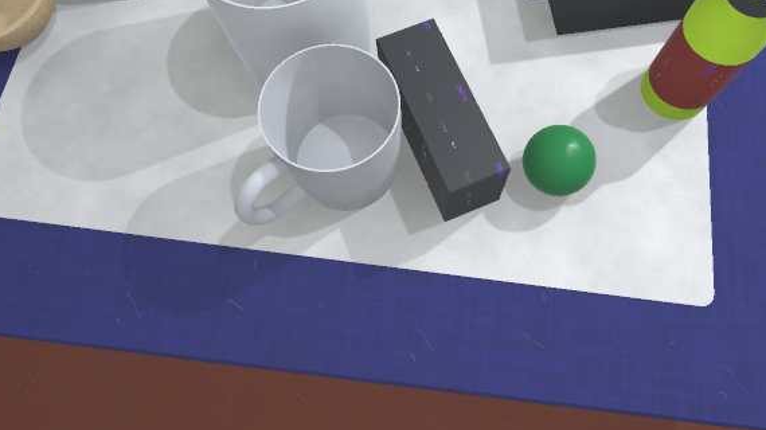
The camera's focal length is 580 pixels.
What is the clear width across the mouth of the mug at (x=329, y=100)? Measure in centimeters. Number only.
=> 7.0
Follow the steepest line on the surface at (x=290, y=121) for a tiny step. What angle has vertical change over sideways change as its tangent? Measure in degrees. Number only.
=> 86
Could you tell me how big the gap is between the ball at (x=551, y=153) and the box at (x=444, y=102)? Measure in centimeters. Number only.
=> 1.7
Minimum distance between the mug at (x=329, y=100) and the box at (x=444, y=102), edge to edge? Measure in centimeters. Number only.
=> 0.5
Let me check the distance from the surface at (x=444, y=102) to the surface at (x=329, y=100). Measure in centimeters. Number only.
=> 7.6
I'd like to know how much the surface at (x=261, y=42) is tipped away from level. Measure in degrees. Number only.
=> 89
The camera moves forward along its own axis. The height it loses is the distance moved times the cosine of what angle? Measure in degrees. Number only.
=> 17
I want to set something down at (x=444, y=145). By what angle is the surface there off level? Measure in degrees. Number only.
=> 0
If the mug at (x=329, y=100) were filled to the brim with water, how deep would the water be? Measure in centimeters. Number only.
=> 7.1
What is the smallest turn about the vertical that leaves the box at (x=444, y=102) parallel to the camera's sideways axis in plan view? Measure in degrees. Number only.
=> 68
